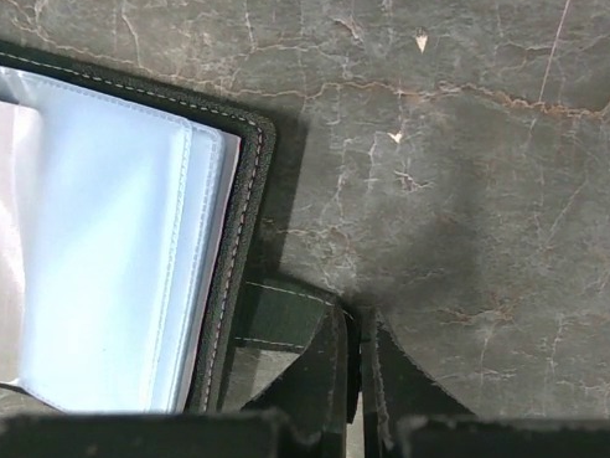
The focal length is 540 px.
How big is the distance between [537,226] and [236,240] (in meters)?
0.082

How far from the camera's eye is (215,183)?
141 millimetres

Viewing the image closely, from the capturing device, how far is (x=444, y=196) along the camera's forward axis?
0.142 meters

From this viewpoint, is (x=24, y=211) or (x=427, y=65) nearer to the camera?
(x=427, y=65)

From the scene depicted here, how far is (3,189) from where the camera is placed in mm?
156

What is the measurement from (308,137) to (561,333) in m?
0.091

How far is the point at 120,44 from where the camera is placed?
146mm

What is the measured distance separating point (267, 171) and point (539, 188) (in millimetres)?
73

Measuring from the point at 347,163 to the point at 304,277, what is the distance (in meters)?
0.035

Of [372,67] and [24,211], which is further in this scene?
[24,211]

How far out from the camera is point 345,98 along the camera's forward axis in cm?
14.0

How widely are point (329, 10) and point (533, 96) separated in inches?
2.20

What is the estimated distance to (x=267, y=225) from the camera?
0.498 feet

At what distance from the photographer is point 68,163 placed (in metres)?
0.151

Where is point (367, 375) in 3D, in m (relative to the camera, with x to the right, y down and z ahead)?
(0.011, 0.026, 0.094)

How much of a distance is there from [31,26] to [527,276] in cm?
14.7

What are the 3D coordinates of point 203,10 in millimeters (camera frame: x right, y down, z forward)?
(-25, -55, 141)

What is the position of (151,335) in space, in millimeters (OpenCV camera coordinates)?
(-43, 30, 155)

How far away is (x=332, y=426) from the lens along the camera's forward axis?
0.070 metres

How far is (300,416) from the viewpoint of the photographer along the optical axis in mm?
75
